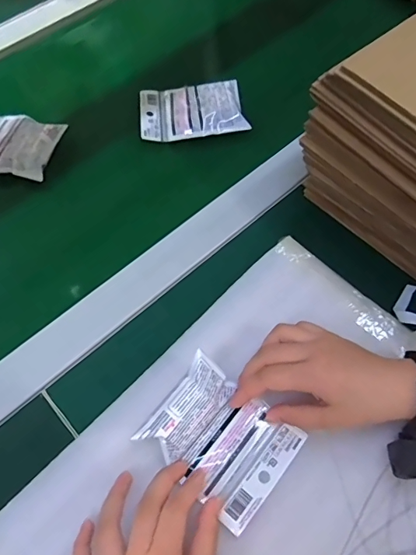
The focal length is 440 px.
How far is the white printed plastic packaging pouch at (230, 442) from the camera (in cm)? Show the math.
Endpoints: (163, 401), (274, 488)
Real size ≈ 11.9 cm
Apparent size = sqrt((274 - 163)^2 + (488 - 401)^2) = 141 px
Depth = focal length * real size / apparent size = 440 * 11.9 / 141 = 37.1 cm
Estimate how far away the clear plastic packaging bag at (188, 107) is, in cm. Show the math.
Endpoints: (140, 119), (241, 107)
Real size ≈ 13.3 cm
Apparent size = sqrt((241 - 140)^2 + (119 - 107)^2) = 102 px
Depth = focal length * real size / apparent size = 440 * 13.3 / 102 = 57.4 cm
